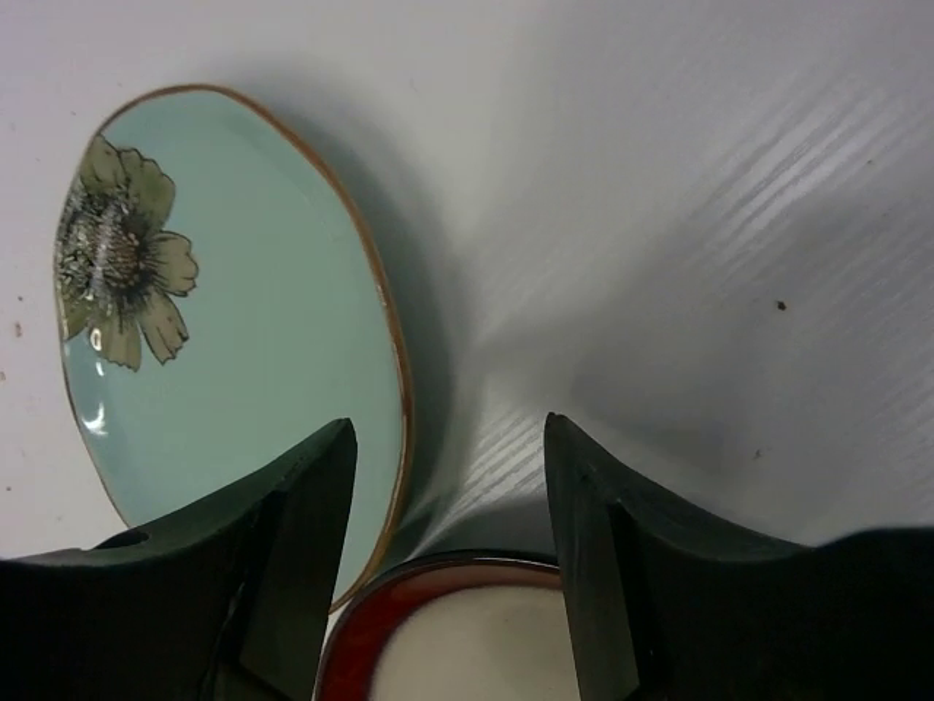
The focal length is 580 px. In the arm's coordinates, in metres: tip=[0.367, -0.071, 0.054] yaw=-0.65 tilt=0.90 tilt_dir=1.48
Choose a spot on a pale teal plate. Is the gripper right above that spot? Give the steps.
Pale teal plate: at (248, 351)
Spot straight below the gripper: (498, 410)
Gap right in the image ≈ -0.111 m
Gap up in the image ≈ 0.010 m
Image right, in the arm's axes = (cos(yaw), sin(yaw)) = (cos(-0.65), sin(-0.65)) = (0.796, -0.605)
Image up, in the arm's axes = (-sin(yaw), cos(yaw)) = (0.605, 0.796)
Move = gap right × image right + gap up × image up = -0.111 × (0.796, -0.605) + 0.010 × (0.605, 0.796) = (-0.082, 0.075) m
New position = tip + move = (0.367, -0.071) + (-0.082, 0.075) = (0.285, 0.004) m
Length of the move = √((-0.082)² + 0.075²) = 0.111 m
Lined up (within 0.02 m)? 0.111 ≥ 0.02, so no
